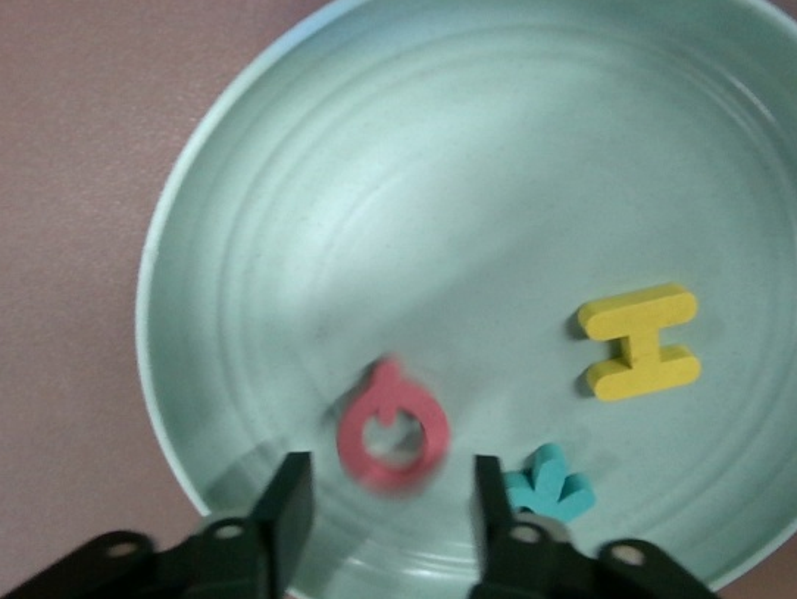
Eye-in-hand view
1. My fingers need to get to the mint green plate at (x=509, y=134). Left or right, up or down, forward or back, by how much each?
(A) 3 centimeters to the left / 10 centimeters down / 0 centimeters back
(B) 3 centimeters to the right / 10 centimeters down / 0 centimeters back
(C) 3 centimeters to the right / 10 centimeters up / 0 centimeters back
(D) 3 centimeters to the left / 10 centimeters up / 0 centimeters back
C
